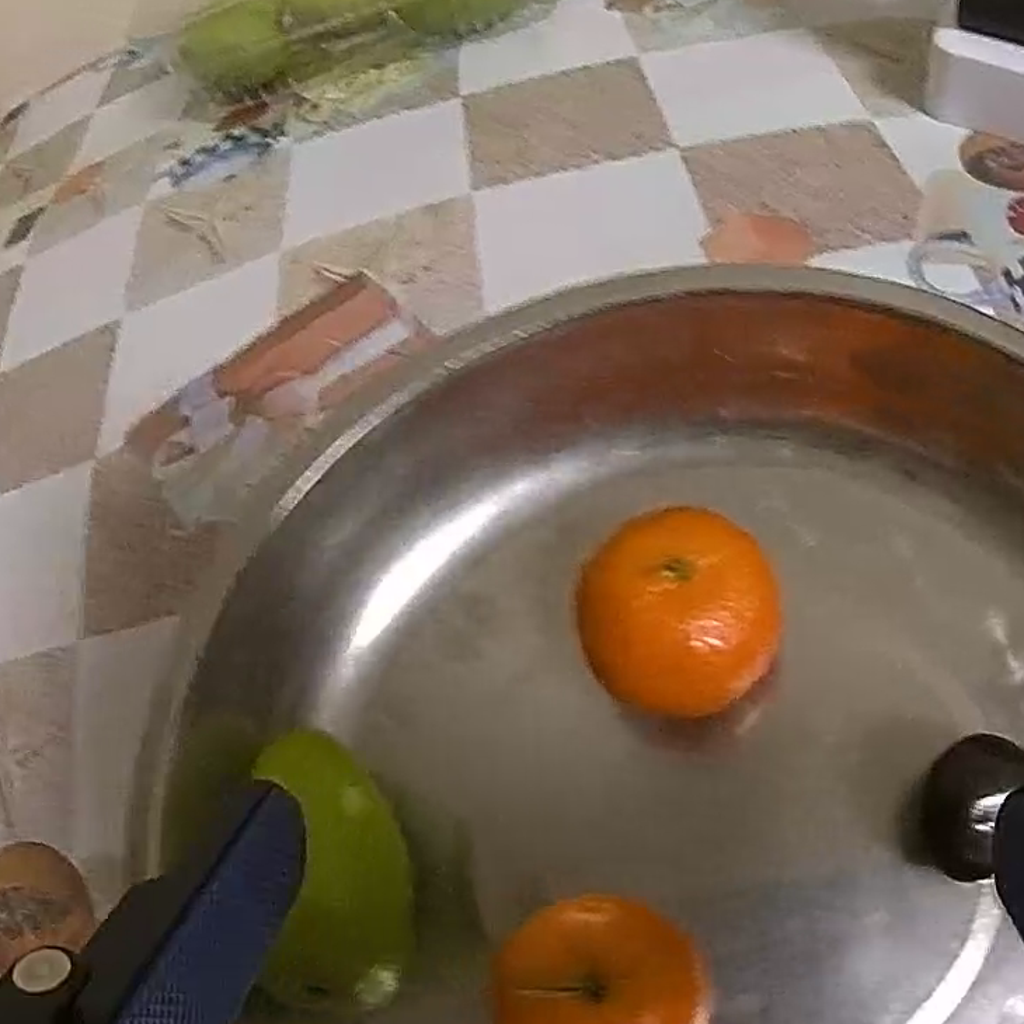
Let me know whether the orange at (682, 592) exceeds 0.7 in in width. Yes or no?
Yes
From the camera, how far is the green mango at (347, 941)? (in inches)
5 in
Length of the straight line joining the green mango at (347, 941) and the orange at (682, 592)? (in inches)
3 in
